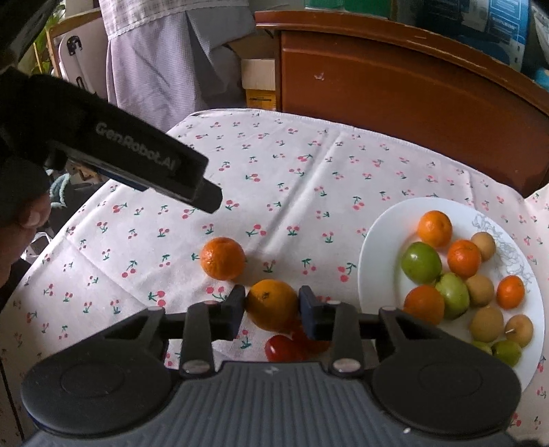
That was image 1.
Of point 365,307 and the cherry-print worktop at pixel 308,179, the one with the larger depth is the cherry-print worktop at pixel 308,179.
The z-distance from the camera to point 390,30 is 0.196 m.
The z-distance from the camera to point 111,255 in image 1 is 0.200 m.
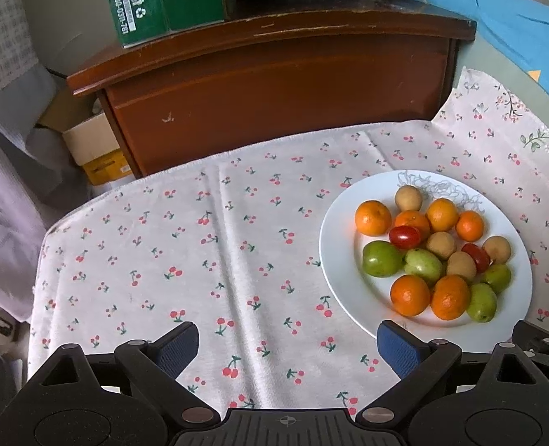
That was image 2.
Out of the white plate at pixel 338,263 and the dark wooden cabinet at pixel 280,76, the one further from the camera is the dark wooden cabinet.
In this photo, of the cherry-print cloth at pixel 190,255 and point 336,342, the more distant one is the cherry-print cloth at pixel 190,255.
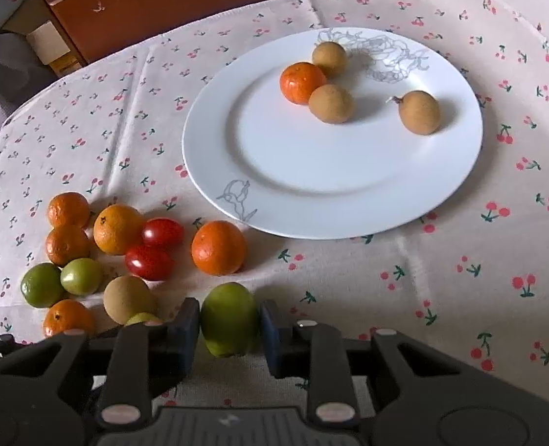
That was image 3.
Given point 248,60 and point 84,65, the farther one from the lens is point 84,65.
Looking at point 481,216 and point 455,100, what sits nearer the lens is point 481,216.
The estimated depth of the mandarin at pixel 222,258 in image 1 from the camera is 0.171 m.
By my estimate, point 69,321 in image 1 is 0.155 m from the camera.
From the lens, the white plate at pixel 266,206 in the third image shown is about 0.199 m away.
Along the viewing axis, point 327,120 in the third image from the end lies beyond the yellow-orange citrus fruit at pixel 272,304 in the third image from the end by 0.208 m.
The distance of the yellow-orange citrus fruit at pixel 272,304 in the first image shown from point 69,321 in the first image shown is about 0.175 m.
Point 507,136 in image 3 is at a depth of 0.198 m.
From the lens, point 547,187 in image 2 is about 0.233 m away.
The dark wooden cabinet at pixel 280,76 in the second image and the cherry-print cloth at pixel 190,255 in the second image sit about 0.215 m from each other.
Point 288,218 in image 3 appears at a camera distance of 0.191 m.
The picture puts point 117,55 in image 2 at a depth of 0.248 m.
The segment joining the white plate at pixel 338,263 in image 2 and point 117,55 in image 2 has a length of 0.292 m.
